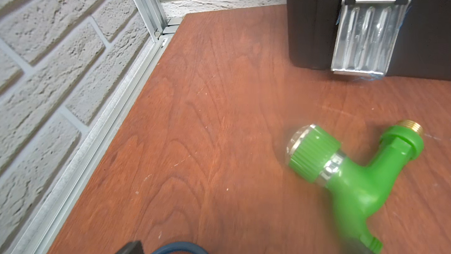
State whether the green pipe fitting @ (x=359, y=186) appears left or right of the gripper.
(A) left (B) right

(B)

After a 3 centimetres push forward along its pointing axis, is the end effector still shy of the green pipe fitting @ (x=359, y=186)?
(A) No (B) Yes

(B)

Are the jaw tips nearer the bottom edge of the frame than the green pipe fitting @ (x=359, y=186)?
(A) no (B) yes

(B)

